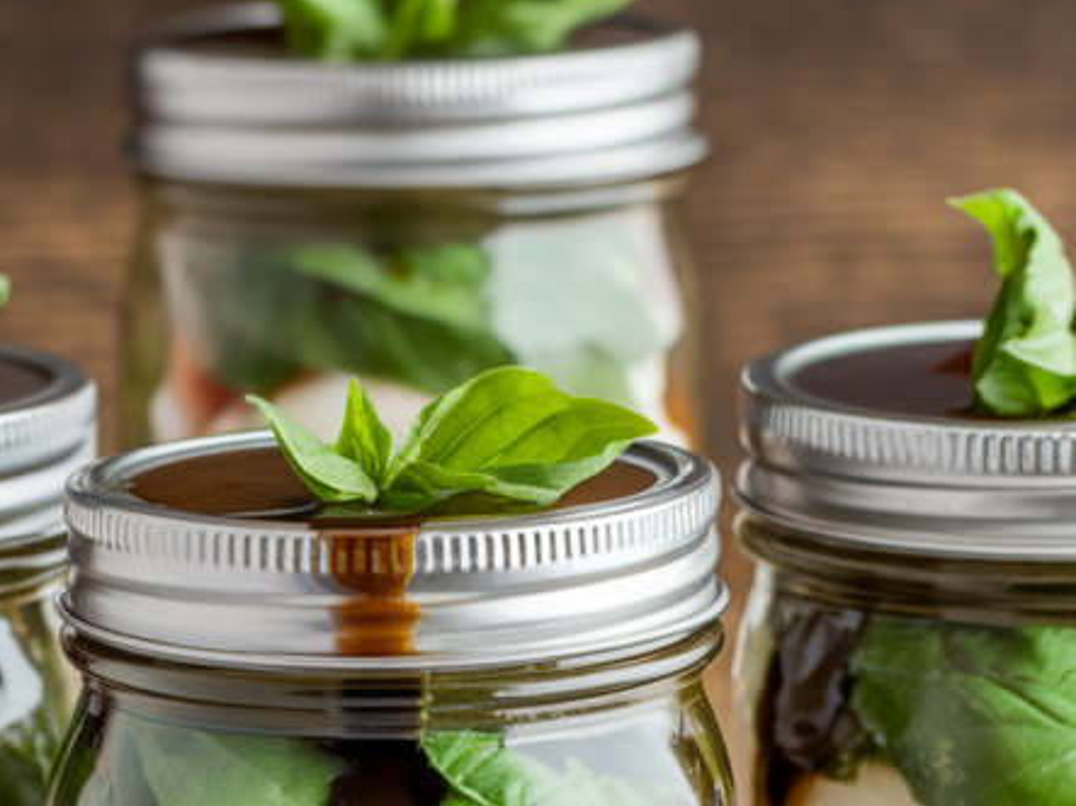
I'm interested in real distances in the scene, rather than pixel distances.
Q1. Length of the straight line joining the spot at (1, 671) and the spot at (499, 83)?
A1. ~133 millimetres

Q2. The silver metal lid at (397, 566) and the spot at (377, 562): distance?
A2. That's roughly 2 millimetres.

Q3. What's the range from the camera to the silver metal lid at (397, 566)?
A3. Somewhere near 496 millimetres.

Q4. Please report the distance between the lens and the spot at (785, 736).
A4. Close to 573 millimetres.

